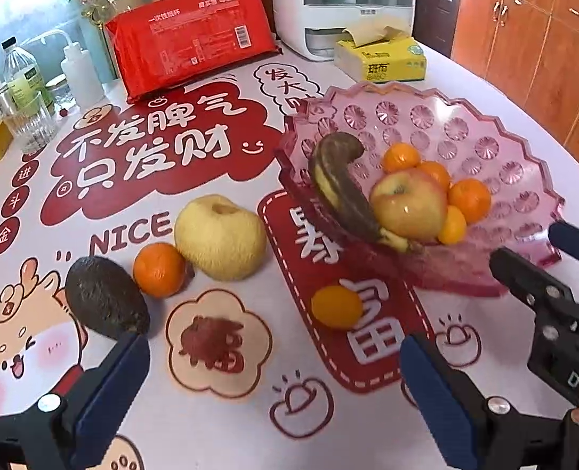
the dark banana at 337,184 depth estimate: 23.7cm
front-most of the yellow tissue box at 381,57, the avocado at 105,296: the avocado
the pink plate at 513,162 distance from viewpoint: 28.7cm
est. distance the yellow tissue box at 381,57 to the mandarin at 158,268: 45.1cm
